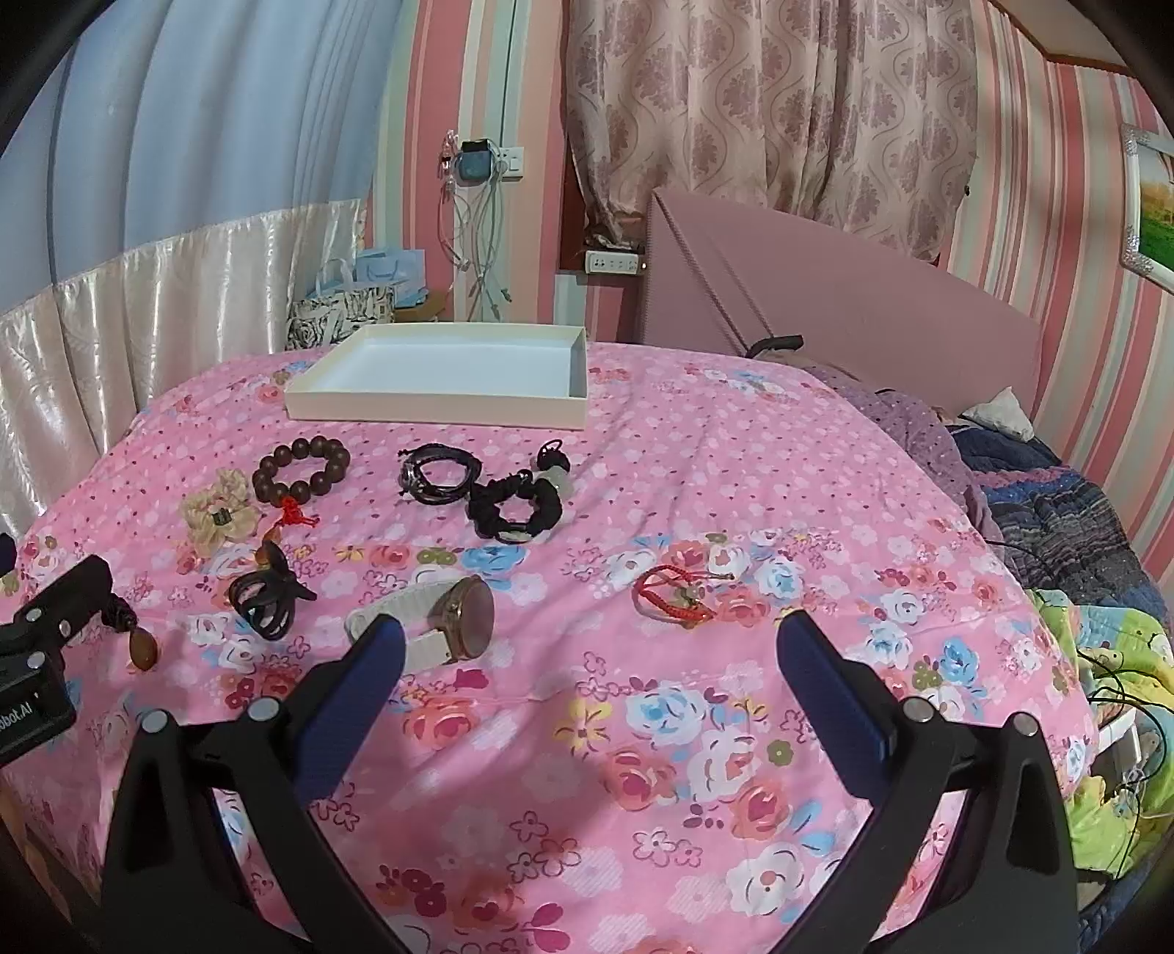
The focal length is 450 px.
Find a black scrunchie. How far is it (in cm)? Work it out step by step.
Location: (486, 498)
Edge pixels: (472, 521), (558, 496)
Span in pixels = √((558 - 472)² + (521 - 496)²) = 90 px
True span ≈ 6.4 cm
Distance = focal length · true span / span in pixels = 450 · 6.4 / 90 = 32.0 cm
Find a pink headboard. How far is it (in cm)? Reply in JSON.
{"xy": [735, 276], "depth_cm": 109.6}
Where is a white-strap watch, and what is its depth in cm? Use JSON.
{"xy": [458, 610], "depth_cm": 21.0}
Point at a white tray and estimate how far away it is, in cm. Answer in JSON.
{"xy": [515, 376], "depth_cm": 53.7}
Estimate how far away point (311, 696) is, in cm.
6.7
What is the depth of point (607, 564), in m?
0.293
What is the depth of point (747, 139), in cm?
92.7
